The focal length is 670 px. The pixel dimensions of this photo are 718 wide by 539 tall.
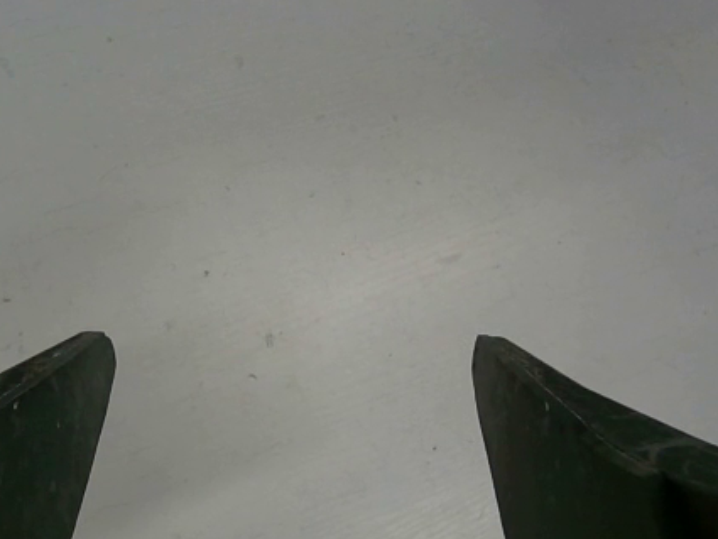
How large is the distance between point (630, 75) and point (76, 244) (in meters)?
0.32

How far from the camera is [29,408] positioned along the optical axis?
0.10m

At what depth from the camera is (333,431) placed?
31.6 cm

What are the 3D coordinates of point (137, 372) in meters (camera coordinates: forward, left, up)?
(0.306, 0.104, -0.049)

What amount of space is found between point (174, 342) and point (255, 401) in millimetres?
48

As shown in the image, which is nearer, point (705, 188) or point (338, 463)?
point (338, 463)

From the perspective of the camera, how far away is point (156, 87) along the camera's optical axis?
342mm

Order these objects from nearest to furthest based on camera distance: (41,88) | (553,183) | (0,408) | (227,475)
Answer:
(0,408), (227,475), (41,88), (553,183)

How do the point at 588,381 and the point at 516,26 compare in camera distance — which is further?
the point at 516,26

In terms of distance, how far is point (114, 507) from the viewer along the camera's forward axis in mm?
290

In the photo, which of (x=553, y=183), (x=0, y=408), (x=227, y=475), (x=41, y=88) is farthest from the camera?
(x=553, y=183)

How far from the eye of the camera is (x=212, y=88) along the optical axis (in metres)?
0.35

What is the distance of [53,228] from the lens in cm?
31.5

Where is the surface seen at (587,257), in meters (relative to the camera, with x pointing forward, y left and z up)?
(0.363, -0.121, 0.006)

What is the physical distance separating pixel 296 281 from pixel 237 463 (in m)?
0.09

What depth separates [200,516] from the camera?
29.6 cm

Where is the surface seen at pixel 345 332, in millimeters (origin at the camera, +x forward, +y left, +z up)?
(329, 7, -31)

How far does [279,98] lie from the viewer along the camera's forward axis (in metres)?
0.35

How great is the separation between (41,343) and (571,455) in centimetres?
27.4

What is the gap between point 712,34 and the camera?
1.358 feet

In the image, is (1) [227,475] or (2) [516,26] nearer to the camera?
(1) [227,475]

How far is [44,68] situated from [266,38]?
118 millimetres
